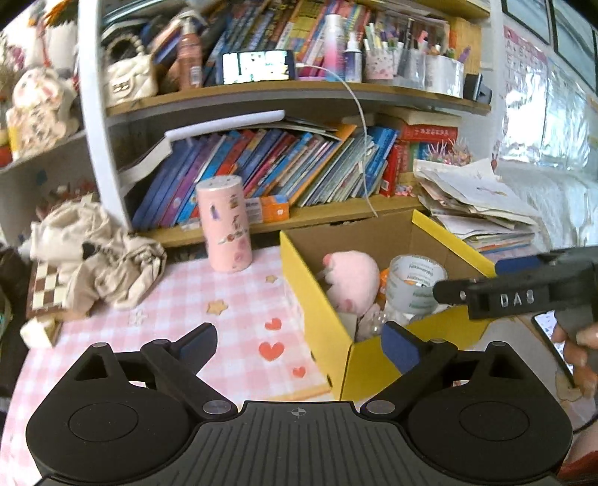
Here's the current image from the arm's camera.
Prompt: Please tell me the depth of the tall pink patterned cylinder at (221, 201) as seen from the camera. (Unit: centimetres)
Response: Approximately 44 cm

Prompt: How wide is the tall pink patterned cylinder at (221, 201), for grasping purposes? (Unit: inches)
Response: Approximately 3 in

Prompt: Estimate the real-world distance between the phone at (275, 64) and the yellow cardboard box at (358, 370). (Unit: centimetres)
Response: Approximately 54 cm

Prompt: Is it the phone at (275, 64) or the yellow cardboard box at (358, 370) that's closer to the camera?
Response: The yellow cardboard box

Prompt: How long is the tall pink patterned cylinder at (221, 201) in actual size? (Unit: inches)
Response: Approximately 7 in

